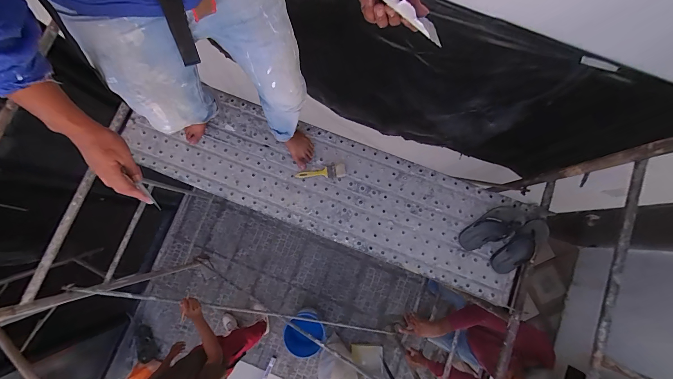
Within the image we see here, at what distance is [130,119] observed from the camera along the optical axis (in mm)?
1209

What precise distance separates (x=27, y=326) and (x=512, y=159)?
318.7 cm

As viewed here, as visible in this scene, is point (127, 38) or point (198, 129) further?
point (198, 129)

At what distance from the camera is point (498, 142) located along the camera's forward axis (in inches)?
58.72

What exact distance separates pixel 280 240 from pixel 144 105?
2254 millimetres

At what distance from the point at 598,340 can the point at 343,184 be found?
0.883 m

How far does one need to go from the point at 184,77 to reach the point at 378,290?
98.71 inches

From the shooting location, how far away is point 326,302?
8.687 feet

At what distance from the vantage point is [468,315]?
1.328 metres

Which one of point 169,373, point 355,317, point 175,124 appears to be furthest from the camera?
point 355,317

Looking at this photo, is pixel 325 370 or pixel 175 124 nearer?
pixel 175 124

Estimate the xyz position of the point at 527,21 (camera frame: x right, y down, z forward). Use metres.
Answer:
(0.884, -0.779, 1.328)

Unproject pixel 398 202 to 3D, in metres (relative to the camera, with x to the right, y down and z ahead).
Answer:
(0.253, 0.053, 1.161)

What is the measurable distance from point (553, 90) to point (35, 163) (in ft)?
7.764

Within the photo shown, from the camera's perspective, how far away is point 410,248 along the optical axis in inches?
44.51

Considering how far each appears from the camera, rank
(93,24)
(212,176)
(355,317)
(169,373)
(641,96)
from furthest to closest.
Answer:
(355,317)
(169,373)
(212,176)
(641,96)
(93,24)

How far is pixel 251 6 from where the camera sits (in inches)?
20.56

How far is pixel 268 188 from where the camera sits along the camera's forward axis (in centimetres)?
116.9

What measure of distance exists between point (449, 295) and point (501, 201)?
1221 mm

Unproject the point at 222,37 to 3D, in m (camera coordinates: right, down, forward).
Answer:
(-0.227, -0.302, 0.569)

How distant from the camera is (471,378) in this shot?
1601 millimetres

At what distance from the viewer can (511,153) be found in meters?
1.465
